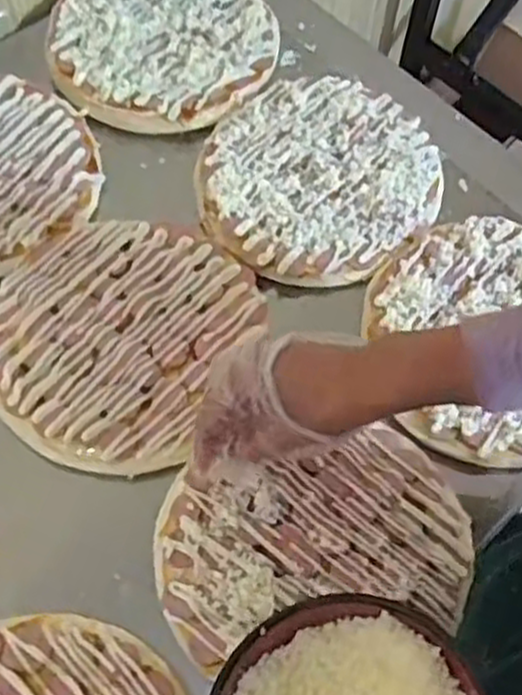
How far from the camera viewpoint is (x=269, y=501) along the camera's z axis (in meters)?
0.523

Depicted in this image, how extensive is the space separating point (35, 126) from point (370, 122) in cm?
27.9

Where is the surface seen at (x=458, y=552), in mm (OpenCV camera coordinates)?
(131, 136, 506)

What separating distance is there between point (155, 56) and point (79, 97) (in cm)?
7.6

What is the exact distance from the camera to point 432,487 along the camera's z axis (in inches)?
20.92

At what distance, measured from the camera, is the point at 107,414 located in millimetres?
552

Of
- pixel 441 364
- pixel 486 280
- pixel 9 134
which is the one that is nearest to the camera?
pixel 441 364

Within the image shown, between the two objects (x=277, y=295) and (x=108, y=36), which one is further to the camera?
(x=108, y=36)

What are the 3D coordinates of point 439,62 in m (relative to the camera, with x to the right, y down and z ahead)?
(0.273, -0.434, 1.197)

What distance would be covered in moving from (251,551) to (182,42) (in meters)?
0.451

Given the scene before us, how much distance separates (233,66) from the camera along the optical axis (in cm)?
69.3

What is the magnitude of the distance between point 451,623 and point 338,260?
28.6 cm

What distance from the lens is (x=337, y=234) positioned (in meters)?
0.627

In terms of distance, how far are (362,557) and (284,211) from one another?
28.3 cm

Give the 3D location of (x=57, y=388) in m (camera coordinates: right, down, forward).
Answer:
(-0.141, 0.030, 0.564)

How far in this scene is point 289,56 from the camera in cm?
72.4

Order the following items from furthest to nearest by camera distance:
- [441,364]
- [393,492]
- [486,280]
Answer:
[486,280] > [393,492] > [441,364]

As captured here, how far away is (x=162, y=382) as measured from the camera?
56.6 centimetres

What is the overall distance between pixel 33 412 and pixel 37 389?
0.018 meters

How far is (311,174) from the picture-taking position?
25.48 inches

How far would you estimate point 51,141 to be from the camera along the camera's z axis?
2.173ft

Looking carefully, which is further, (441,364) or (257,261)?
(257,261)
